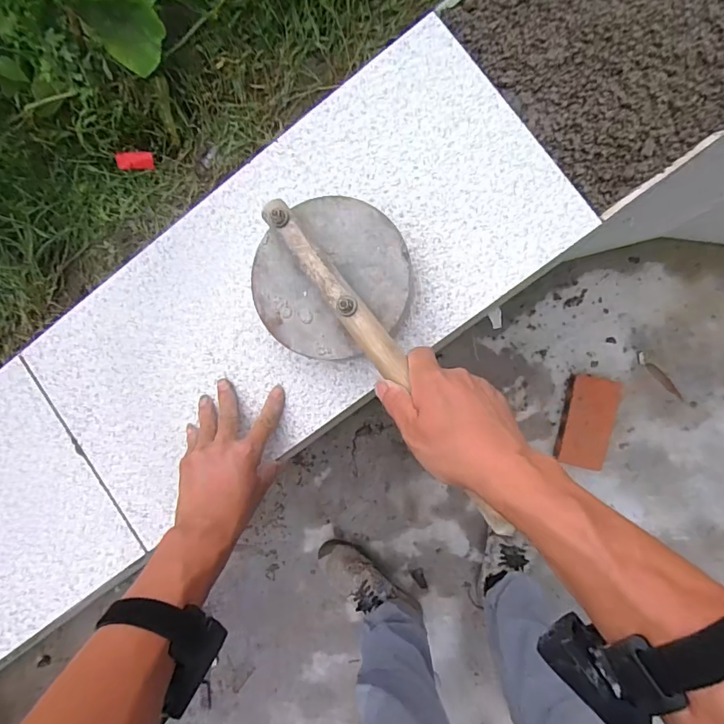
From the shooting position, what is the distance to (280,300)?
45.2 centimetres

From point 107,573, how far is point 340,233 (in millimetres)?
449

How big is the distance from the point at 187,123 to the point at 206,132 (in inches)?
2.24

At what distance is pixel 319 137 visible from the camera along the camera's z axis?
1.628 feet

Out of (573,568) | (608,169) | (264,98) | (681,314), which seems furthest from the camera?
(264,98)

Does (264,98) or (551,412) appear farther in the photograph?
(264,98)

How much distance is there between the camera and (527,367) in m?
1.038

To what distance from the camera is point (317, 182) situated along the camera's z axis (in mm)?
496

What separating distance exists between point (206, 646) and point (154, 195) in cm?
129.8

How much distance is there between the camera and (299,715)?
3.619 feet

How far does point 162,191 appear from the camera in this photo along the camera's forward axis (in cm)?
135.0

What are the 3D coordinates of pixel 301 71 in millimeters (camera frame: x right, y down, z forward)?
(-159, -768, 1249)

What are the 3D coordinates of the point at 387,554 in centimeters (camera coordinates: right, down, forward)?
(5.6, 43.3, 106.3)

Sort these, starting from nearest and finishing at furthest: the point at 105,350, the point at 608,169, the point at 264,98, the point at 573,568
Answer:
the point at 573,568 → the point at 608,169 → the point at 105,350 → the point at 264,98

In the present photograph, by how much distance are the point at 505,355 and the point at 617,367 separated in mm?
238

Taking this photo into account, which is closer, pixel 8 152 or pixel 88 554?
pixel 88 554

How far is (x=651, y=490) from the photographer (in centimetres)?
101.7

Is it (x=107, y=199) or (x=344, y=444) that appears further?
(x=107, y=199)

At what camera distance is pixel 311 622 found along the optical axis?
108.2 centimetres

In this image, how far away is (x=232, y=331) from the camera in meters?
0.503

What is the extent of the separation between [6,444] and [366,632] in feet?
2.334

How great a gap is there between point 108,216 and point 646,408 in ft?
4.908

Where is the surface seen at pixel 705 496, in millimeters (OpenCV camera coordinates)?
(725, 284, 998)
